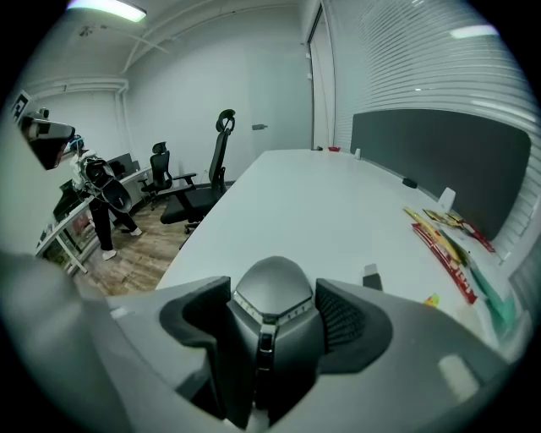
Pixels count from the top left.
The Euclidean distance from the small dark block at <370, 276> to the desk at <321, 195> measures 18.9 centimeters.
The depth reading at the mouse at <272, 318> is 6.0 centimeters.
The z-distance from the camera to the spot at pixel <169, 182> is 220.0 centimeters.
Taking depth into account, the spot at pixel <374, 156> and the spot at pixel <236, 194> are 65.2 centimeters apart.
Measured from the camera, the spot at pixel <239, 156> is 227.8 centimeters away.
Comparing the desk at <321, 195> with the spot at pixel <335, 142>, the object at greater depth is the spot at pixel <335, 142>.
